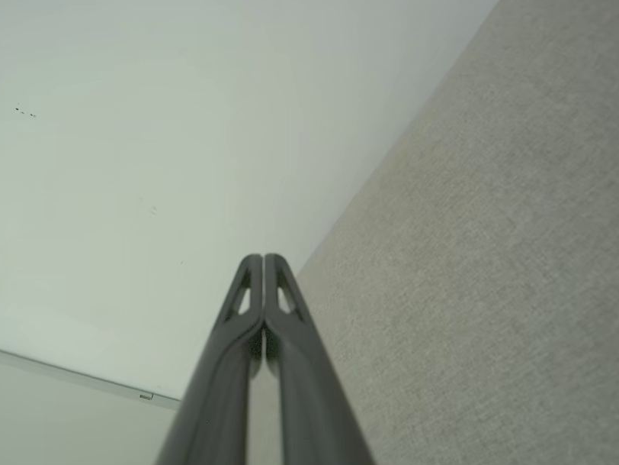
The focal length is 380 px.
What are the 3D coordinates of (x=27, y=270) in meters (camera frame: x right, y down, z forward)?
(-0.648, 0.087, 0.780)

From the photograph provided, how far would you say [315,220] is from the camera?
72.4 centimetres

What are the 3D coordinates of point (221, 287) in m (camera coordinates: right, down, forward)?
(-0.196, 0.122, 0.818)

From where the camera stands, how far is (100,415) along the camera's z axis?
0.984 metres

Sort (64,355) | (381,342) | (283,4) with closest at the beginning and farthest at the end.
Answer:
1. (381,342)
2. (283,4)
3. (64,355)

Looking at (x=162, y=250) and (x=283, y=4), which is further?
(x=162, y=250)

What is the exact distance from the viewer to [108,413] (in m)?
1.003

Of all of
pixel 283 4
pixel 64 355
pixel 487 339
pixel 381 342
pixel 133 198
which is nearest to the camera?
pixel 487 339

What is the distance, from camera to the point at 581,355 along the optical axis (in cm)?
17.6

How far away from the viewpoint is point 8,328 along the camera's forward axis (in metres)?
0.889

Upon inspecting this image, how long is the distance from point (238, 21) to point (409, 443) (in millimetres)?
551

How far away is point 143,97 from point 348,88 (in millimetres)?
328

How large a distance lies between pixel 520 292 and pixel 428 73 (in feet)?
1.520

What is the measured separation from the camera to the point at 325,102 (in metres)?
0.603

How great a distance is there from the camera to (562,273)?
0.649 ft

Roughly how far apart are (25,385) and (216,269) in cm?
70.5

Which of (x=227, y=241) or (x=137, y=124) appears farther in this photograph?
(x=227, y=241)

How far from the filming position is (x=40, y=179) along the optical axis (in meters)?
0.656

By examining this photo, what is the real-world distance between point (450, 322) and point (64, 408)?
1131mm

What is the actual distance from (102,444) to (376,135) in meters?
1.046

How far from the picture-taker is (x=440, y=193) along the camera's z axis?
0.313 meters

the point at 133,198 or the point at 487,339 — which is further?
the point at 133,198

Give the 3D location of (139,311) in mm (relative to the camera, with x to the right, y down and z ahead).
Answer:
(-409, 189, 857)
